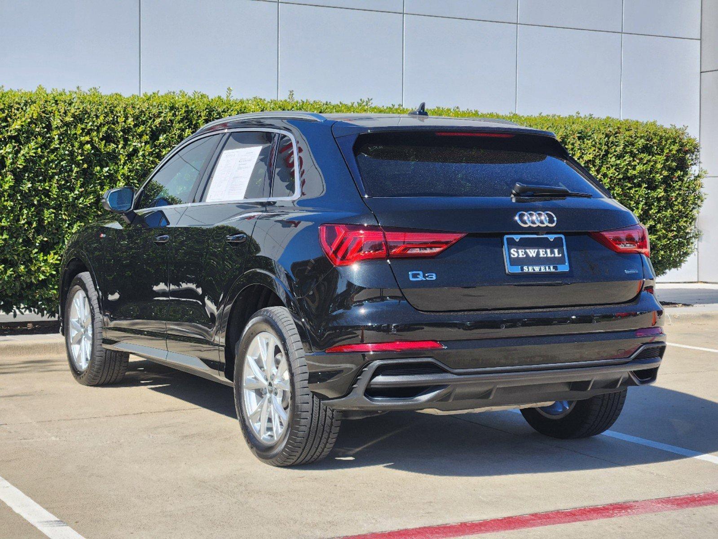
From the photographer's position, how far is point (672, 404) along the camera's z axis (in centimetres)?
711

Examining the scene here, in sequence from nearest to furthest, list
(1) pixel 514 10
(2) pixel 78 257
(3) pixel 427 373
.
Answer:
1. (3) pixel 427 373
2. (2) pixel 78 257
3. (1) pixel 514 10

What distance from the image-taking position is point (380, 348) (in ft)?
14.8

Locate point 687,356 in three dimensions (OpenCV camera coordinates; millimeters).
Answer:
(3116, 829, 9430)

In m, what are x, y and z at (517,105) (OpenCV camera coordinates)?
(2.52, -2.60, 15.80)

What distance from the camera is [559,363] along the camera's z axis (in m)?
4.83

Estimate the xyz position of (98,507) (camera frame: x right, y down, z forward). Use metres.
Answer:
(-1.18, 1.08, 4.52)

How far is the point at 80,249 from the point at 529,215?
4.04m

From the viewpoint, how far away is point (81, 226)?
31.6ft

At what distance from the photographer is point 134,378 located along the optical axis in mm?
8039

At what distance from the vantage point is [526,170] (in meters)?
5.16

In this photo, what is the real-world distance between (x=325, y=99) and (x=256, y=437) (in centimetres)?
959

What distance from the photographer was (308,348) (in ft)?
15.6

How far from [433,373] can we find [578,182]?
144 centimetres

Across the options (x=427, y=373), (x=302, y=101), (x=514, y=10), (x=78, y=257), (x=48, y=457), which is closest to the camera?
(x=427, y=373)

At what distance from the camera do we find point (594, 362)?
492cm

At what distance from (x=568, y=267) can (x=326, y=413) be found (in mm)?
1388

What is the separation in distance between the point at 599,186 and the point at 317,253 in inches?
67.5

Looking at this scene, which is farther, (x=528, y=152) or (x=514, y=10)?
(x=514, y=10)

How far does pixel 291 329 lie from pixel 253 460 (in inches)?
36.5

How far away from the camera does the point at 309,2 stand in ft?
46.4

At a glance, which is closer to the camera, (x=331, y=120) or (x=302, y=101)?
(x=331, y=120)

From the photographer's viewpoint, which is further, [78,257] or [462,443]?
[78,257]
